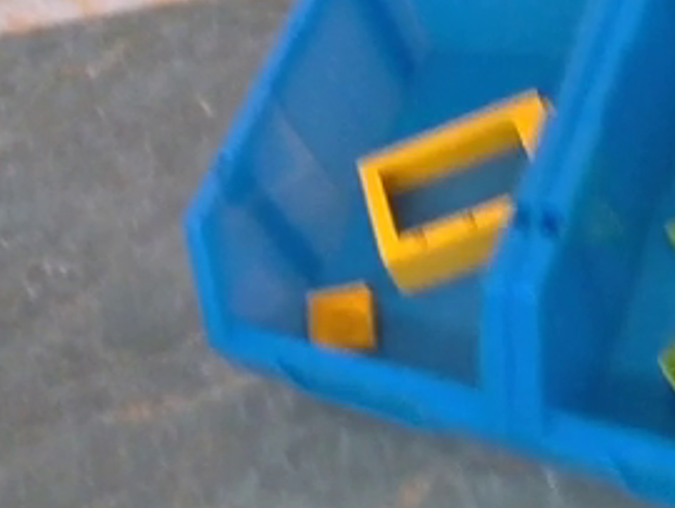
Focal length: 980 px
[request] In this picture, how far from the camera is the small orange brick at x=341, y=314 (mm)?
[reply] 494 millimeters
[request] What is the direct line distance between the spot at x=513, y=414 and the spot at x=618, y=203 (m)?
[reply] 0.101 meters
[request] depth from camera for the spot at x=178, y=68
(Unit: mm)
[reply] 658 millimeters
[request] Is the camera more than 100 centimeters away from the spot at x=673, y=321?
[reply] no
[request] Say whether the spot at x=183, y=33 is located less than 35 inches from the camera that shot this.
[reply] yes
